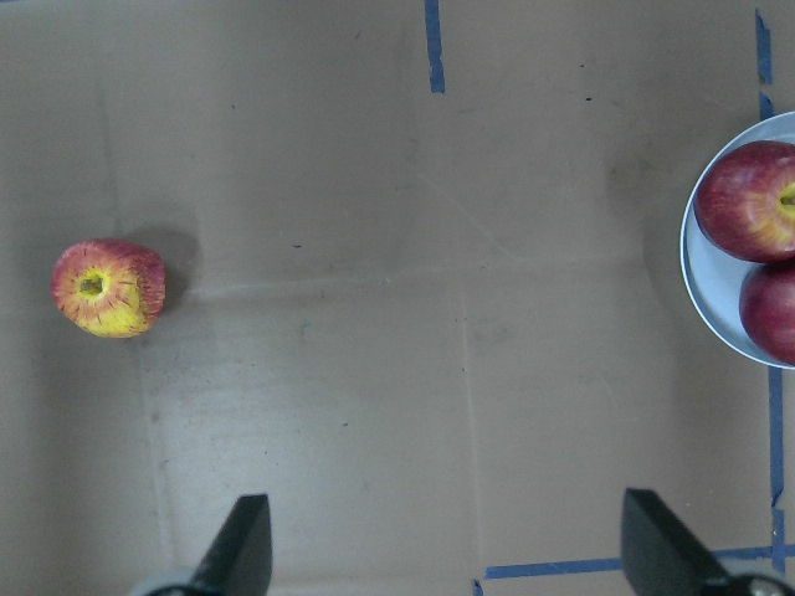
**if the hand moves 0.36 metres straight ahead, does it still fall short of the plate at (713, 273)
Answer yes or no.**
no

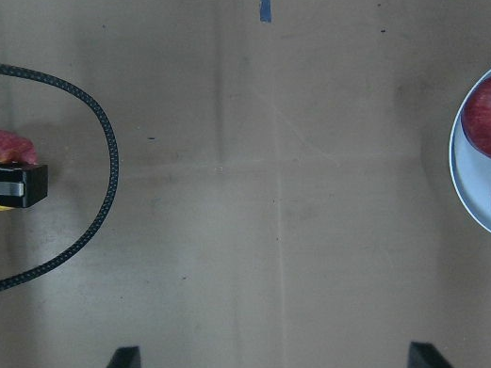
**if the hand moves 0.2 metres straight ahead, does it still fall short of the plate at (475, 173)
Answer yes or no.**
yes

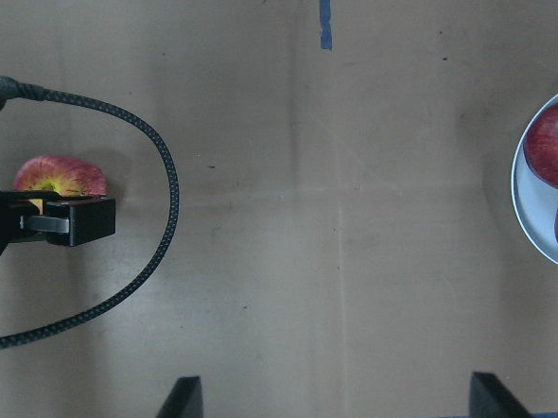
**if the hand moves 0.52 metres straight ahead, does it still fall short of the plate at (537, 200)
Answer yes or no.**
no

